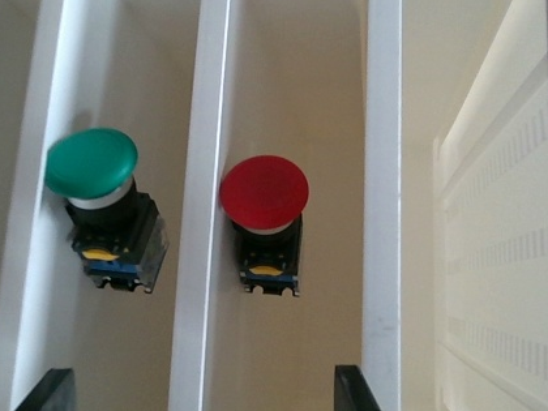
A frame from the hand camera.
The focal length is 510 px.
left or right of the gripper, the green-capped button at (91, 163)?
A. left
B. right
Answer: A
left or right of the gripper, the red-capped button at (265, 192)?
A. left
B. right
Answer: B
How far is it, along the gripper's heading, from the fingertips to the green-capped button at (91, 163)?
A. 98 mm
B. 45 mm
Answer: B
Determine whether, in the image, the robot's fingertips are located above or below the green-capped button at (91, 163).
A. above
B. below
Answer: B
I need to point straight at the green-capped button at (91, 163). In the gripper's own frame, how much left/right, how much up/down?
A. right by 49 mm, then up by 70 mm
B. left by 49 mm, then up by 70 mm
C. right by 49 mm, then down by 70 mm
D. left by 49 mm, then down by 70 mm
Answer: B
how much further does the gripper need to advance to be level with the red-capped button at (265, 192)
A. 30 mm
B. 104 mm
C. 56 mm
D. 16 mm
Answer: C
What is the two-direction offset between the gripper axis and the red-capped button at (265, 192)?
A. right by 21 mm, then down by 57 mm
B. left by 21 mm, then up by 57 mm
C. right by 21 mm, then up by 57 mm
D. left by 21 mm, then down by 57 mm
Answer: C
